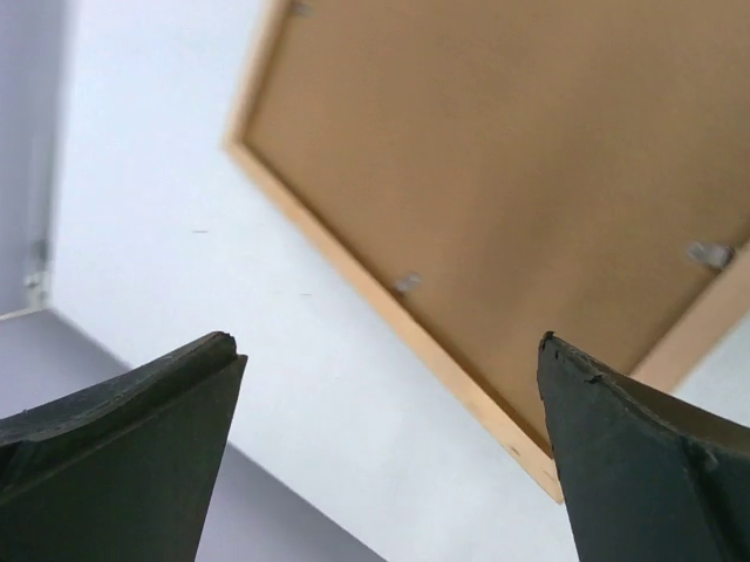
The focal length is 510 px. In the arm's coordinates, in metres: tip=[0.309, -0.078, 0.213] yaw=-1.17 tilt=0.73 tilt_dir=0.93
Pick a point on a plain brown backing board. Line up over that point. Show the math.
Plain brown backing board: pixel (527, 143)
Going straight down, the gripper lands at: (529, 237)
Error right in the picture ≈ -0.005 m
Error up in the picture ≈ 0.059 m
Picture right, in the arm's axes = (cos(yaw), sin(yaw)) = (cos(-1.17), sin(-1.17)) = (0.390, -0.921)
Picture up, in the arm's axes = (-sin(yaw), cos(yaw)) = (0.921, 0.390)
Move = error right · picture right + error up · picture up = -0.005 · (0.390, -0.921) + 0.059 · (0.921, 0.390) = (0.052, 0.028) m
Goal = tip + move = (0.309, -0.078) + (0.052, 0.028) = (0.361, -0.050) m
Distance to move = √(0.052² + 0.028²) = 0.059 m
Lined up before the move (within 0.02 m)? 0.059 ≥ 0.02, so no
